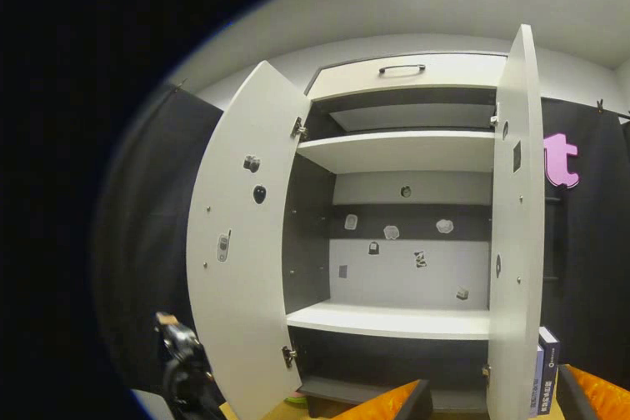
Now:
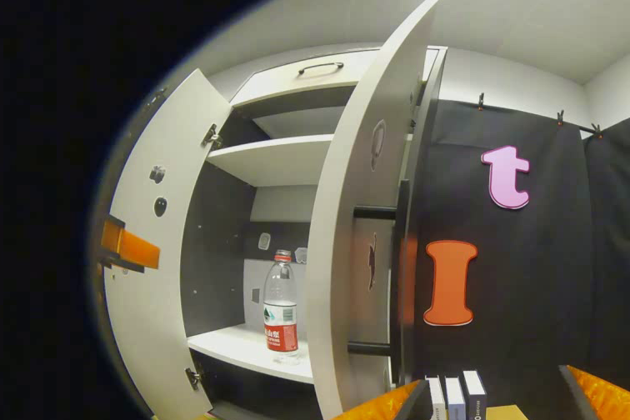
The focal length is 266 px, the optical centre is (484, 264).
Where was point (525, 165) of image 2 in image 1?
[574, 150]
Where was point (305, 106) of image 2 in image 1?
[386, 102]
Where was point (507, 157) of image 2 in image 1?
[559, 143]
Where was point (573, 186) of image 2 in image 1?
[617, 168]
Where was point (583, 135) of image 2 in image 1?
[621, 121]
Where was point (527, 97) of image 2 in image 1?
[567, 84]
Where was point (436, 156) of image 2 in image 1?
hidden
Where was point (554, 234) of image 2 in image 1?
[602, 211]
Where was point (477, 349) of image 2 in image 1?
hidden
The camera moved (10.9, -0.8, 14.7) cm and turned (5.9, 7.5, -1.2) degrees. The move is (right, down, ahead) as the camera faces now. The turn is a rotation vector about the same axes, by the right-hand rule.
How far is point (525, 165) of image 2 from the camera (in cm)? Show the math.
Match in image 1: (574, 150)
Lens distortion: too large to triangulate
Depth by eye ~ 100.6 cm
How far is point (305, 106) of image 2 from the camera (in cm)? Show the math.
Match in image 1: (386, 102)
Lens distortion: too large to triangulate
Depth by eye ~ 41.3 cm
